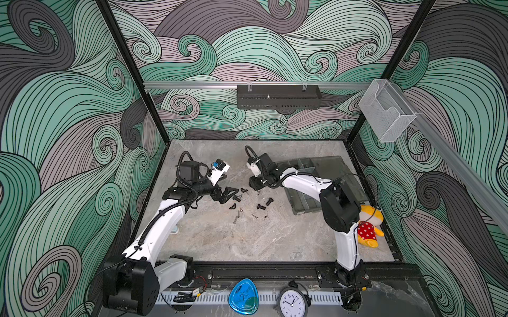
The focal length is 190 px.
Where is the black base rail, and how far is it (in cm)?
(381, 275), 76.8 cm
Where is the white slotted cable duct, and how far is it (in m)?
(270, 298), 0.710 m
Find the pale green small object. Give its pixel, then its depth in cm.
(174, 231), 84.1 cm
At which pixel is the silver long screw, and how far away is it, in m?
(239, 211), 0.929 m
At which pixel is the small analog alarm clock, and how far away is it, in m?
(294, 300), 0.681 m
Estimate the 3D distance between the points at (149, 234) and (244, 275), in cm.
47.3
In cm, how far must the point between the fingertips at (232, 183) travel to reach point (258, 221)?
25.1
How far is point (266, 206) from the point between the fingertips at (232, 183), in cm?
25.8
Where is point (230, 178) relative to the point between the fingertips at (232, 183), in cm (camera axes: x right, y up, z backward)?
-3.3, -1.3, -26.5
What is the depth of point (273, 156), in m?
1.14
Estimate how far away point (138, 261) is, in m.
0.40
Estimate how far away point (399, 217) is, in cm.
87.7
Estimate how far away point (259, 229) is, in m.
0.87
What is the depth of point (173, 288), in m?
0.73
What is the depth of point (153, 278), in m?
0.42
